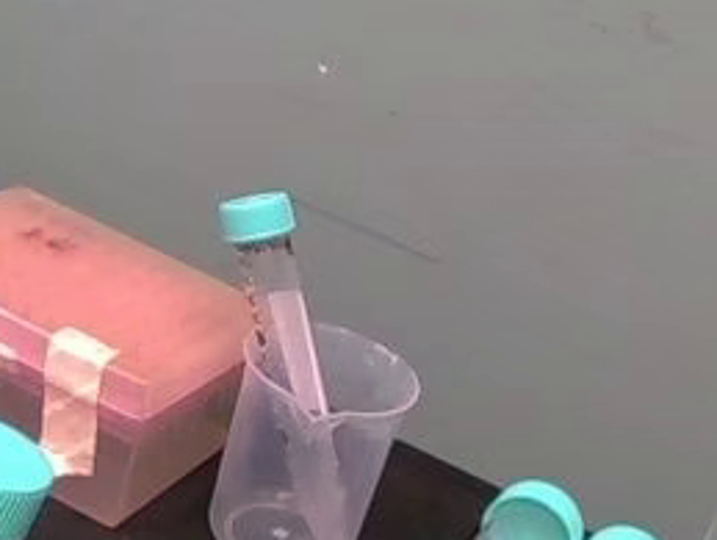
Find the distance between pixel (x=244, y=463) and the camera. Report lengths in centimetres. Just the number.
36.0
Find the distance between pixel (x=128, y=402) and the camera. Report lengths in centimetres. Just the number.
32.7
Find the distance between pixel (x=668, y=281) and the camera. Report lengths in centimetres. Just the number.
65.3
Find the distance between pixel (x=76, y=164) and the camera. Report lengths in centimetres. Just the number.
80.5
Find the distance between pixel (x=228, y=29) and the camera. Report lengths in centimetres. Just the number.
72.4
